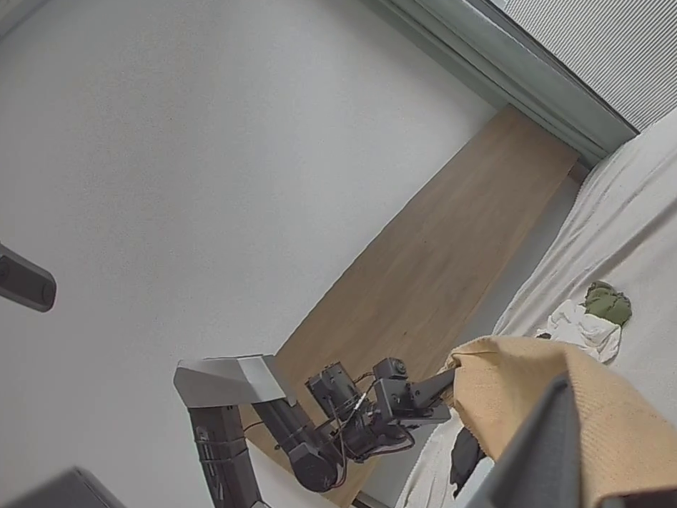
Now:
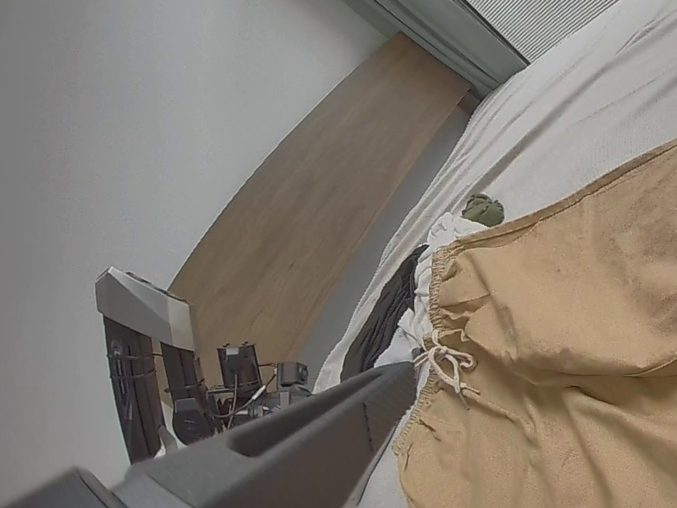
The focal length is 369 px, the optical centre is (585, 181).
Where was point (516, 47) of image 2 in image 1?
[624, 116]
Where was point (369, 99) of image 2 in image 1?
[482, 172]
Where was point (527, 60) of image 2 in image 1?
[637, 129]
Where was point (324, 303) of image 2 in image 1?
[435, 372]
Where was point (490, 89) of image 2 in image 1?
[600, 158]
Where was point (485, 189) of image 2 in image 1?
[606, 276]
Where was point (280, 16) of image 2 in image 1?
[394, 90]
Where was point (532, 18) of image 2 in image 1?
[637, 85]
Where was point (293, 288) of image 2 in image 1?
[405, 356]
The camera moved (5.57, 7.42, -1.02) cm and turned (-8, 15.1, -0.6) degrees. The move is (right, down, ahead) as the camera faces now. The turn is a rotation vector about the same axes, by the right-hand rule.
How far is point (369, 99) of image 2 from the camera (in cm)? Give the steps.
In image 1: (482, 172)
Lens distortion: too large to triangulate
Depth ~ 121.3 cm
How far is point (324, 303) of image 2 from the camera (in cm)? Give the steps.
In image 1: (435, 372)
Lens distortion: too large to triangulate
Depth ~ 89.1 cm
